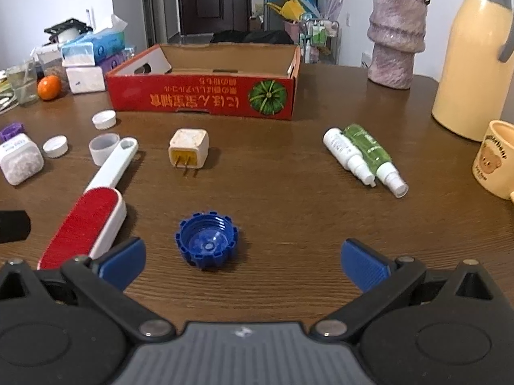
> How wide does the blue cap measure in mm? No need to be exact. Tell me briefly.
The blue cap is roughly 55 millimeters across.
> From the camera, how far is the plug adapter in mm? No need to be exact. Use a full sentence.
From the lens, the plug adapter is about 355 millimeters away.
> What's the distance between the blue cap at x=208, y=239 and the plug adapter at x=189, y=149 in mm? No need to be exact. Use a full sentence.
The straight-line distance between the blue cap and the plug adapter is 124 millimeters.
> How far away from the viewer does the yellow thermos sit in mm? No need to be exact. Use a full sentence.
Measured from the camera, the yellow thermos is 357 millimeters away.
